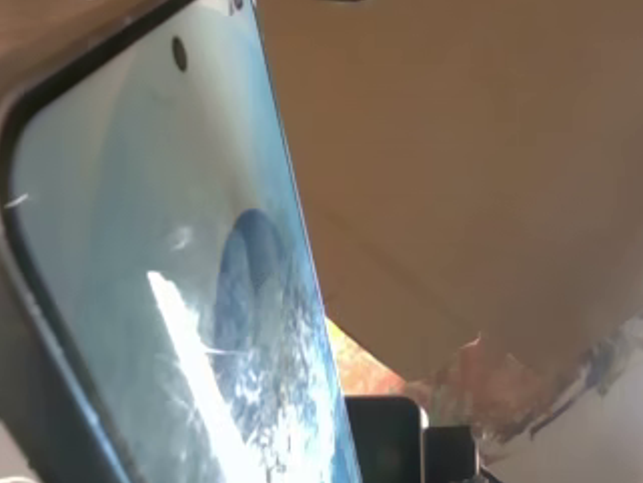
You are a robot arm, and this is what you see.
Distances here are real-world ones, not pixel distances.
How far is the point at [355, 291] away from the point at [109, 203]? My estimate is 94.6cm.
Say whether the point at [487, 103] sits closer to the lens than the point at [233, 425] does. Nope
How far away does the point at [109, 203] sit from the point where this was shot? That's 5.6cm.
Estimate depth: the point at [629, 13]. Approximately 78.3cm.
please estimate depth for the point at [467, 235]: Approximately 93.6cm.
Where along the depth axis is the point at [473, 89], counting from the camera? Depth: 84.5cm.
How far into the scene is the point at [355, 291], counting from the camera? It's about 99.6cm away.
